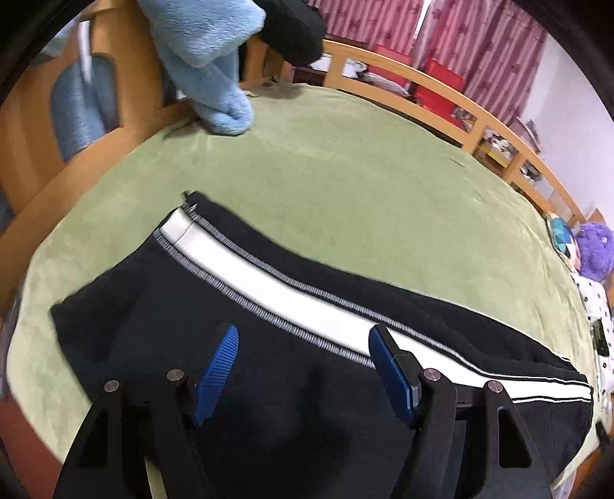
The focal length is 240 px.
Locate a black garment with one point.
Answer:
(294, 26)

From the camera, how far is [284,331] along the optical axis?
19.8cm

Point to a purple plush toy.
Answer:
(595,249)

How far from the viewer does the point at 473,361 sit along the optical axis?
203 millimetres

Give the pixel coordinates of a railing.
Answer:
(442, 96)

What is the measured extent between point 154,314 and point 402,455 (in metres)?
0.245

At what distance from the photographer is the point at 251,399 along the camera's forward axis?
15.5 cm

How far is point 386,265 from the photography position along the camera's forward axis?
0.929 ft

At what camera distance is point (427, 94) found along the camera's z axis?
1395 mm

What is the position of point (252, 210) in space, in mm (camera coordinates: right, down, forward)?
(-64, -71, 291)

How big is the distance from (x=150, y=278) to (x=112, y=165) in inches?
11.90

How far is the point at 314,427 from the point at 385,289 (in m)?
0.155

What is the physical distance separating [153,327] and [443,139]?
1.147 metres

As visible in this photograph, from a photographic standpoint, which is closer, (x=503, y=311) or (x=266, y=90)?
(x=503, y=311)

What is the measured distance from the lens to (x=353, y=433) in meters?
0.148

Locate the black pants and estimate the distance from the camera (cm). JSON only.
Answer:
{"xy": [162, 307], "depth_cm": 18.0}

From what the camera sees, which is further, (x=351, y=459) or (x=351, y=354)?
(x=351, y=354)

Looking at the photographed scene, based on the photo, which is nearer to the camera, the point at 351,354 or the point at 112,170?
the point at 351,354

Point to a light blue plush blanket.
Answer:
[207,50]

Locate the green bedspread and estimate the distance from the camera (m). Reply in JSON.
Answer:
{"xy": [344, 169], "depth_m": 0.411}

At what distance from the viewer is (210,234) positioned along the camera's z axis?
0.749 ft

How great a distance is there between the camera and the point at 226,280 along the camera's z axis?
211 millimetres

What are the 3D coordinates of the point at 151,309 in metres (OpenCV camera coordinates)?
(-0.133, 0.038, 0.174)
